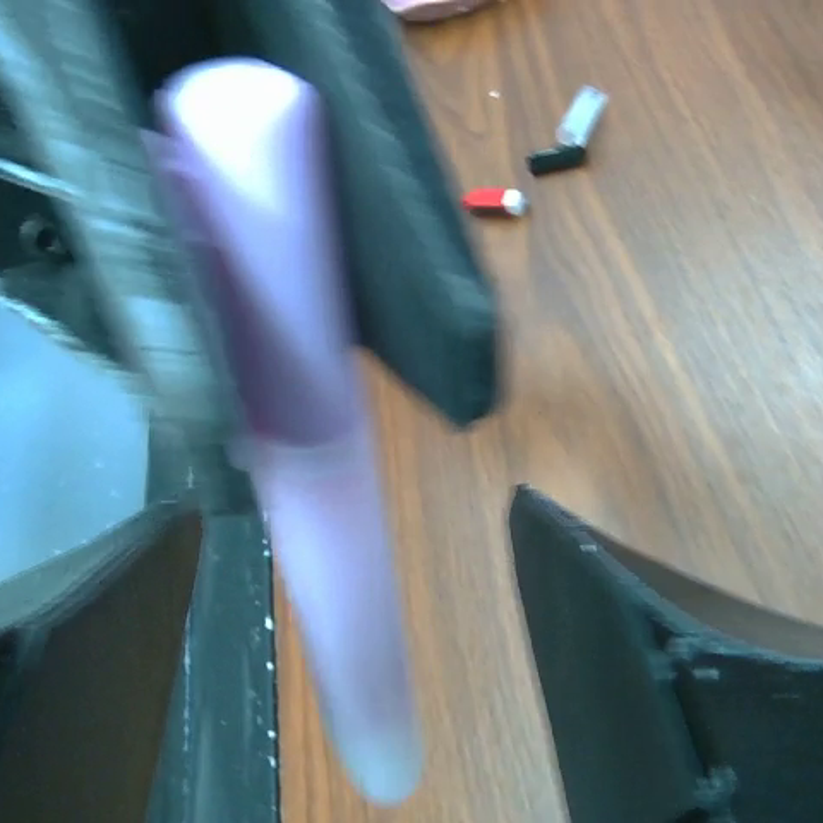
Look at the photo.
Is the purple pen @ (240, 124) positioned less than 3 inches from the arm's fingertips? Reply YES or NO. NO.
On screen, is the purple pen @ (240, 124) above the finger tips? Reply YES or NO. YES.
